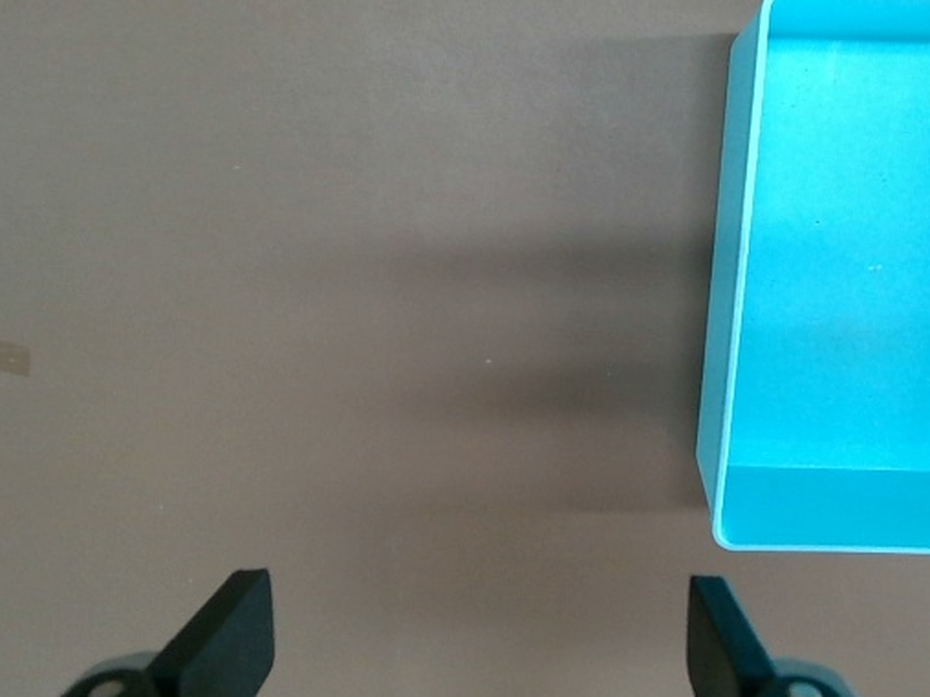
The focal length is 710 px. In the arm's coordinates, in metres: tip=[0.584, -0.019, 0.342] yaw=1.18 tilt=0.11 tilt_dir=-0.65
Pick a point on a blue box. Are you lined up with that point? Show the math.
Blue box: pixel (908, 396)
Spot straight below the gripper: (527, 311)
Gap right in the image ≈ 0.276 m
Gap up in the image ≈ -0.065 m
Image right, in the arm's axes = (cos(yaw), sin(yaw)) = (cos(1.18), sin(1.18)) = (0.381, 0.925)
Image up, in the arm's axes = (-sin(yaw), cos(yaw)) = (-0.925, 0.381)
Move = gap right * image right + gap up * image up = 0.276 * (0.381, 0.925) + (-0.065) * (-0.925, 0.381) = (0.165, 0.231) m
Goal = tip + move = (0.584, -0.019) + (0.165, 0.231) = (0.749, 0.212) m
Distance to move = sqrt(0.165^2 + 0.231^2) = 0.284 m
Lined up (within 0.02 m)? 0.284 >= 0.02, so no
